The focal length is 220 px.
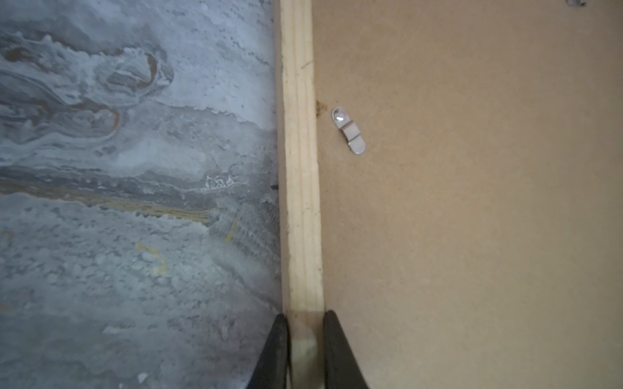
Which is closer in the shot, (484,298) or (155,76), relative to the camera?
(155,76)

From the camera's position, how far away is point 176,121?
0.318 feet

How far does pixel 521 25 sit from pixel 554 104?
2.06 inches

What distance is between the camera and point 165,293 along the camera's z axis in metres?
0.093

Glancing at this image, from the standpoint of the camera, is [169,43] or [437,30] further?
[437,30]

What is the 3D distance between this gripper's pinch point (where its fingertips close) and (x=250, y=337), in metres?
0.027

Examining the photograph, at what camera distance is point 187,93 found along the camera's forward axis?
9.8cm

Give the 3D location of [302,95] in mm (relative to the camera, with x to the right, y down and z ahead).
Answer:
(-1, -36, 81)

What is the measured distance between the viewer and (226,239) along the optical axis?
10.0 cm

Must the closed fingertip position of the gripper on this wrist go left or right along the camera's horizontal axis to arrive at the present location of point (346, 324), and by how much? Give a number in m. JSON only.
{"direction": "right", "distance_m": 0.020}

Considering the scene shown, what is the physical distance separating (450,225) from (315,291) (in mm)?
87

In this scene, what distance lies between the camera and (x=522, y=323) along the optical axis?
127 mm

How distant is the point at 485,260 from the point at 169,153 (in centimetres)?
17.1

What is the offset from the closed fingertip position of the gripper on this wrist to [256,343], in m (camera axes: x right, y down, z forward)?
(-0.022, 0.011, 0.007)

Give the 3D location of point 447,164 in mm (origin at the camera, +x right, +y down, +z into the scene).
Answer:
(78, -18, 119)

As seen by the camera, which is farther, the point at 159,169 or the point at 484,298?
the point at 484,298

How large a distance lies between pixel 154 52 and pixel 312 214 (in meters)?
0.097

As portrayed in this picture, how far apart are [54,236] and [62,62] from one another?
6.5cm

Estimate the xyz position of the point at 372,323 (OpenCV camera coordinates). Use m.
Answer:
(0.033, 0.057, 0.107)

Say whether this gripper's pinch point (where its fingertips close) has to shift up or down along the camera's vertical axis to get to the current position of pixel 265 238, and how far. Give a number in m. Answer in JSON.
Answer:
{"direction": "up", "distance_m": 0.034}

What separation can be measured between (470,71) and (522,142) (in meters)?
0.054

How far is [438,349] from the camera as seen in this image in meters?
0.114

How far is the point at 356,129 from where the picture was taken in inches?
4.17

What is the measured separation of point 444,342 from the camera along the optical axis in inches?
4.52

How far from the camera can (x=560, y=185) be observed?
0.143 meters
